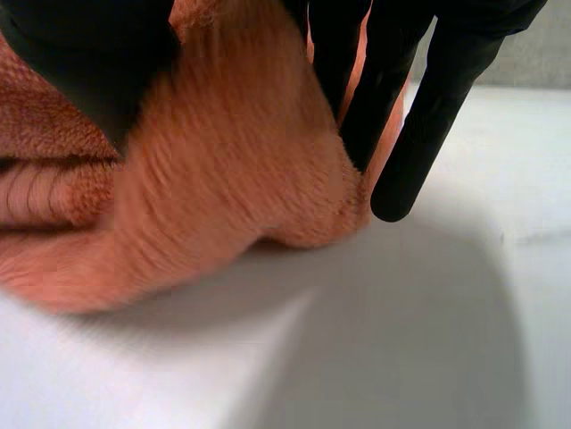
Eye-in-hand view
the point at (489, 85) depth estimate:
0.555 meters
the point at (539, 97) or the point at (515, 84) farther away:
The point at (515, 84)
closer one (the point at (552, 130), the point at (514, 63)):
The point at (552, 130)
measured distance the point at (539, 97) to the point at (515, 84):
0.129 meters
